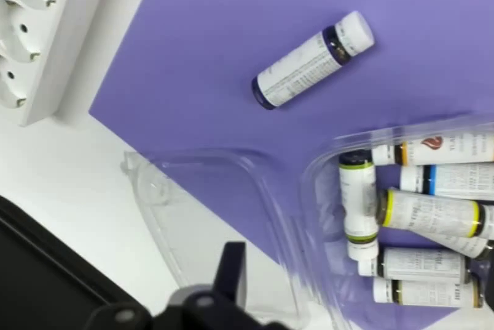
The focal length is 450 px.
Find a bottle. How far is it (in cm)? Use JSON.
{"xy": [491, 181], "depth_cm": 27.7}
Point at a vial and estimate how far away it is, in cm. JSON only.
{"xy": [344, 40], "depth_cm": 25.8}
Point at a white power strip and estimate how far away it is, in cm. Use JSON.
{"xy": [38, 15], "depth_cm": 29.0}
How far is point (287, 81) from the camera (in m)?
0.278
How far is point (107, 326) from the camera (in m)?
0.103
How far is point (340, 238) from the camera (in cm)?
33.4
